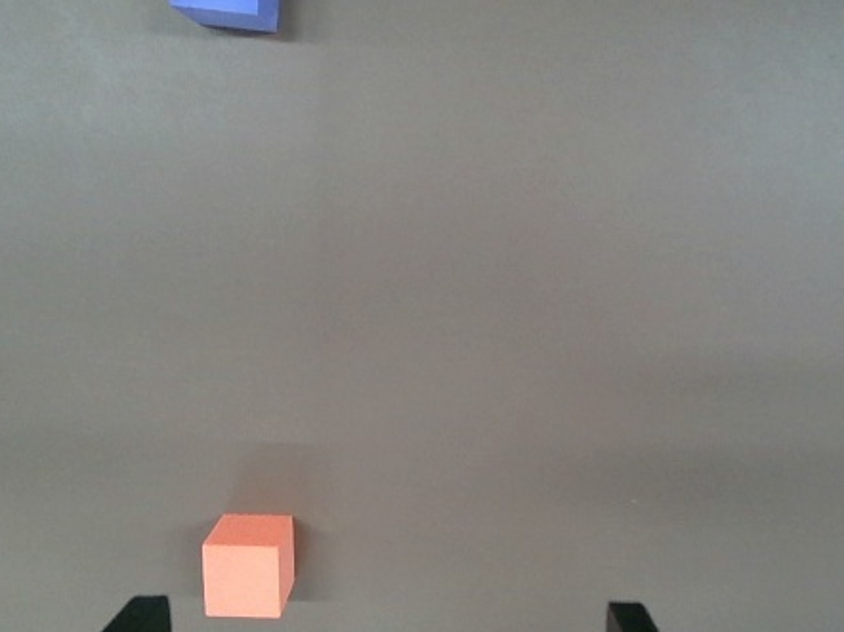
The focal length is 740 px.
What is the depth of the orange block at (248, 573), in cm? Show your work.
Real size ≈ 8.3 cm
Opposite edges: (248, 514), (248, 617)
Size in the image = 617 − 514 = 103 px
Depth = focal length × real size / size in the image = 740 × 8.3 / 103 = 59.6 cm
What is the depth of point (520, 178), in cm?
57.4
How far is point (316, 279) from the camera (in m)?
0.590
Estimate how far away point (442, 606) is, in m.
0.655
